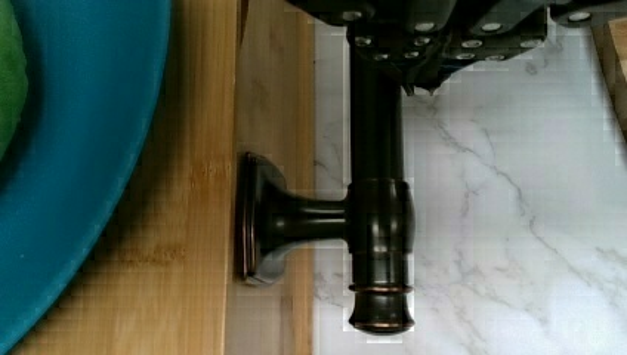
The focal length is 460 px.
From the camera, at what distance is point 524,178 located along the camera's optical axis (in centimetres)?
22.6

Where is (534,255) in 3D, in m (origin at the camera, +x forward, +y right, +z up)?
(0.220, 0.103, -0.040)

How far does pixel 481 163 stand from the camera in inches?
9.12

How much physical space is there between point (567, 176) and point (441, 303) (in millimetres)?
87

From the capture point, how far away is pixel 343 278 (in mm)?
238

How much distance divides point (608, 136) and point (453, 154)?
7.3 centimetres

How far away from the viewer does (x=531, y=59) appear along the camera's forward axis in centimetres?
23.6

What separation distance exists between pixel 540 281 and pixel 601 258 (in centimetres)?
2.9

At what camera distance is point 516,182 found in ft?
0.743

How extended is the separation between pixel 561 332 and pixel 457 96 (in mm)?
125

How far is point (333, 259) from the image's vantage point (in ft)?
0.793

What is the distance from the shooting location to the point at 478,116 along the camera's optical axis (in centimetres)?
23.6

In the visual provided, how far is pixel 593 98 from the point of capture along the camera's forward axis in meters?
0.226

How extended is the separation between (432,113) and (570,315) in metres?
0.118

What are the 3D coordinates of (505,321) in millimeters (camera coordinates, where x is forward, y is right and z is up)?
(220, 89, -72)

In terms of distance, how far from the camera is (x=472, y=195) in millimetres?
230

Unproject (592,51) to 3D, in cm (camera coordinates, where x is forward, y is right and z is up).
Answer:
(23.1, 13.8, 6.2)
